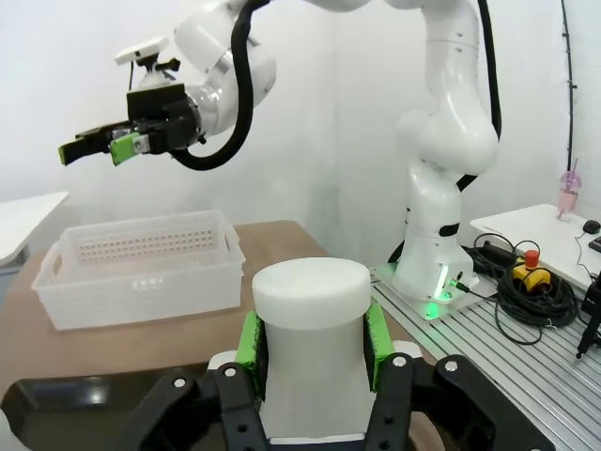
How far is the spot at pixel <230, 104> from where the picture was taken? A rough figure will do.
about 47 centimeters

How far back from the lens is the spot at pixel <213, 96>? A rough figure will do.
about 46 centimeters

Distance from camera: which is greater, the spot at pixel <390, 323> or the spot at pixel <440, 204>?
the spot at pixel <440, 204>

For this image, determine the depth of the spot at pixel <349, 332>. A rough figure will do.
about 13 centimeters

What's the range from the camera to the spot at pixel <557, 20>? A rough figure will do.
about 163 centimeters

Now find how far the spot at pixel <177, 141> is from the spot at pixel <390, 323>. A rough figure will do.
about 34 centimeters

